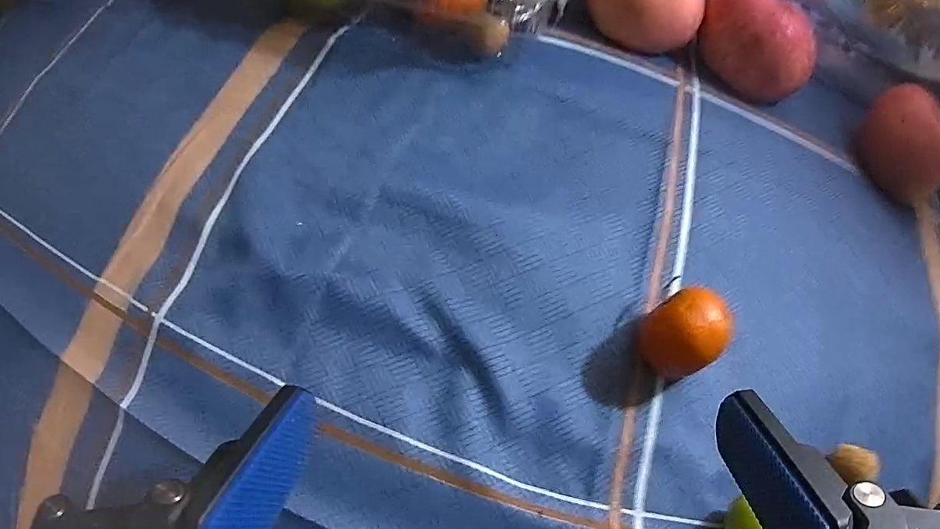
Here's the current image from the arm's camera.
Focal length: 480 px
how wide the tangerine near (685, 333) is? About 1.5 in.
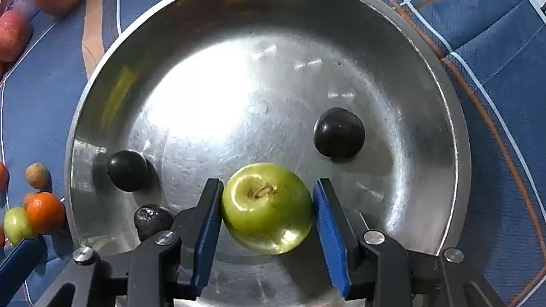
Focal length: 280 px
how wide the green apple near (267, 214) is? About 1.4 in.
